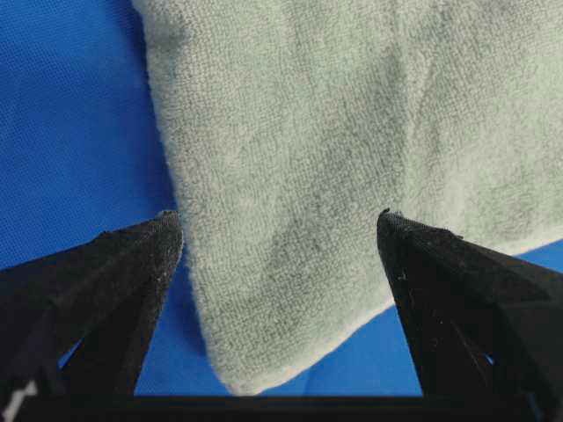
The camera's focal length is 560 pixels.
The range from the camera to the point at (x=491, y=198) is 286 mm.
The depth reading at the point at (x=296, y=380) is 287 mm.
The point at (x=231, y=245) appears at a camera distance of 257 mm.
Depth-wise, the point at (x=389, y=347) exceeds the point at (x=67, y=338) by 203 mm.
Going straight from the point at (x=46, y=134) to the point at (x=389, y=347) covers 200 mm.
